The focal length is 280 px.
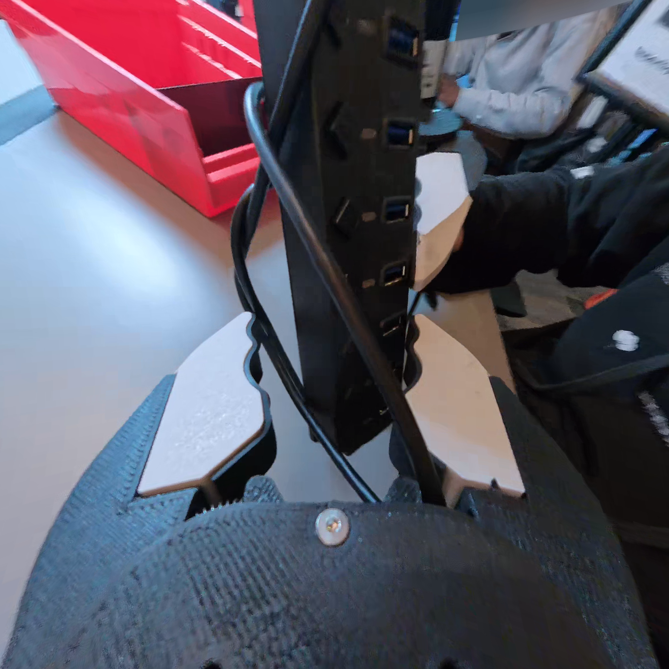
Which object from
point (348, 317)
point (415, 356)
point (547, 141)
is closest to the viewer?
point (348, 317)

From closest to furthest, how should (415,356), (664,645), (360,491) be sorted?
(415,356)
(360,491)
(664,645)

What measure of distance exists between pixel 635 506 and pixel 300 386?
0.262 meters

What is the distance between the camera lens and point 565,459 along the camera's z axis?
0.065 m

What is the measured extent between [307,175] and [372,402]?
0.287 feet

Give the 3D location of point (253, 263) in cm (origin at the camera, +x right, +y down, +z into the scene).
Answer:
(-8.4, -7.3, 29.0)

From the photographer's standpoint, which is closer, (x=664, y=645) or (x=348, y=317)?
(x=348, y=317)

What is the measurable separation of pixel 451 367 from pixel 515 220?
1.011ft

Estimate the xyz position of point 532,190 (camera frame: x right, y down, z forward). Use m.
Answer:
(0.223, -0.161, 0.315)

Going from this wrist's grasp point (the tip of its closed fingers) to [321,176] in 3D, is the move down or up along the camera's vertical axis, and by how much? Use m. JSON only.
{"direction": "up", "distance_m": 0.034}

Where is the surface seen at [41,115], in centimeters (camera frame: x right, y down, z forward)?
(-34.2, -25.6, 32.8)

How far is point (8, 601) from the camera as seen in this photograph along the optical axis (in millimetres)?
137

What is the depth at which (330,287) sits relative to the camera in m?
0.069

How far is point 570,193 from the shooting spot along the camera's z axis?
12.79 inches

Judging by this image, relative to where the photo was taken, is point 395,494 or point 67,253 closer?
point 395,494

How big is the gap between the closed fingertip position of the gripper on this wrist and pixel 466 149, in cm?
12.0

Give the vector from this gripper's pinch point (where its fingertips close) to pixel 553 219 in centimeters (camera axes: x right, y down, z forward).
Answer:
(25.3, -12.3, 17.9)

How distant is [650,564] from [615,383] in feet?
0.405

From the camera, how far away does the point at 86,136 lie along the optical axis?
0.329 meters

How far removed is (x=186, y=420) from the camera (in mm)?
74

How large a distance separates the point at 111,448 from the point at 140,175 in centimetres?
36.5

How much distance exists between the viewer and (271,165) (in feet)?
0.232

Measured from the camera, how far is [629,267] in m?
0.305

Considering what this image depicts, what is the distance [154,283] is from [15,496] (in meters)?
0.166

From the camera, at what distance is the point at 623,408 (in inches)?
8.96

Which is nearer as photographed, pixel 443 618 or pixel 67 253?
pixel 443 618

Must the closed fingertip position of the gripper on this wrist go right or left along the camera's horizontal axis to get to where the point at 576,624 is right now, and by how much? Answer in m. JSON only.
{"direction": "right", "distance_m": 0.035}
